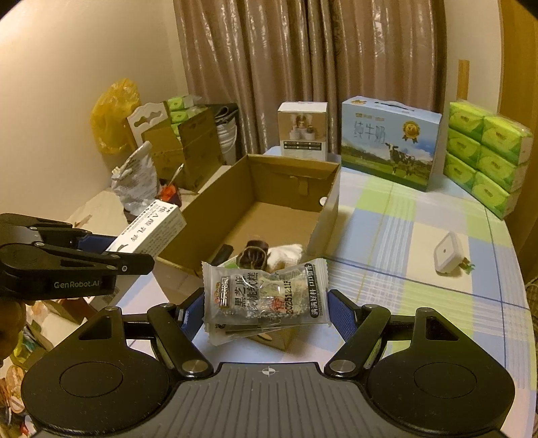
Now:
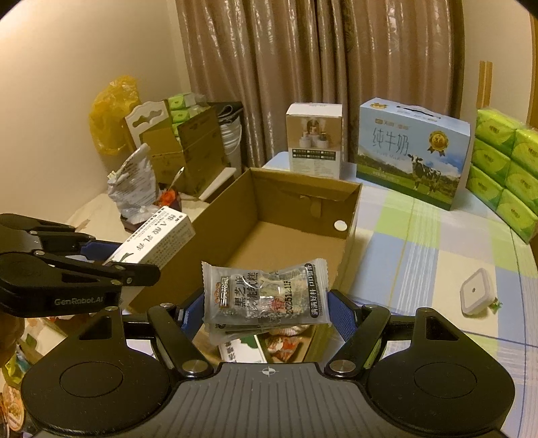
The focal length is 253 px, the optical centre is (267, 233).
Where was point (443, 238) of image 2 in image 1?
[418, 213]
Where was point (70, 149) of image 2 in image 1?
[74, 147]
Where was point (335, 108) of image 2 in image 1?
[320, 105]
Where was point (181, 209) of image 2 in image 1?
[179, 202]
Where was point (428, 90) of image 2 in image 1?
[412, 88]
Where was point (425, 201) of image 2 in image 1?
[402, 184]
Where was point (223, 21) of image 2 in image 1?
[219, 27]
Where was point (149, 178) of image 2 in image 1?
[151, 174]
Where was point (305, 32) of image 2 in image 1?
[296, 37]
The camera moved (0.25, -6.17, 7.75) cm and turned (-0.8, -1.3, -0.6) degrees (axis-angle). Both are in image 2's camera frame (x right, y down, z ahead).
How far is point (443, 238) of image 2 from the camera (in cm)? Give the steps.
Match in image 1: (418, 213)
Lens distortion: too large to triangulate
Estimated depth ~ 44.0 cm
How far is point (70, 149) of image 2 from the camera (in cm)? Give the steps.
Match in image 1: (74, 147)
Lens distortion: too large to triangulate
Estimated depth ~ 111.5 cm
